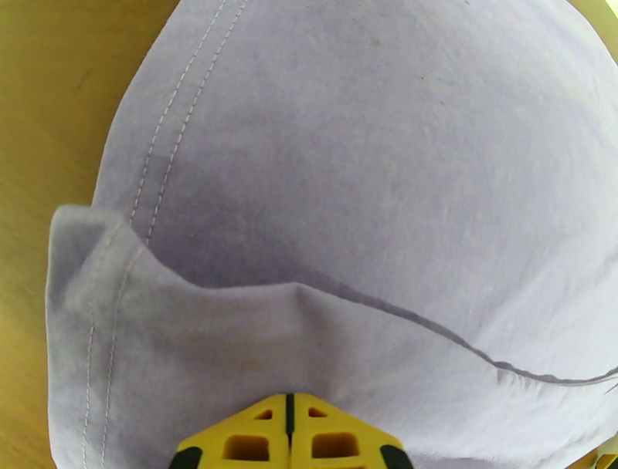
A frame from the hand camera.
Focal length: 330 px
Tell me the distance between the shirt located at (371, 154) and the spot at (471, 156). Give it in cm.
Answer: 3.7 cm.
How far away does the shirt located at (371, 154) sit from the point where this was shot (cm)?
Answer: 8.8 cm.
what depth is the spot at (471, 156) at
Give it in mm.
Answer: 93 mm.
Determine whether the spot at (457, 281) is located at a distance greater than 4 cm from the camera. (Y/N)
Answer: Y.
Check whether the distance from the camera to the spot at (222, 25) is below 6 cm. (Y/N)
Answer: N.
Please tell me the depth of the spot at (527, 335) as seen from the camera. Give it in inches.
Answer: 4.0 in.
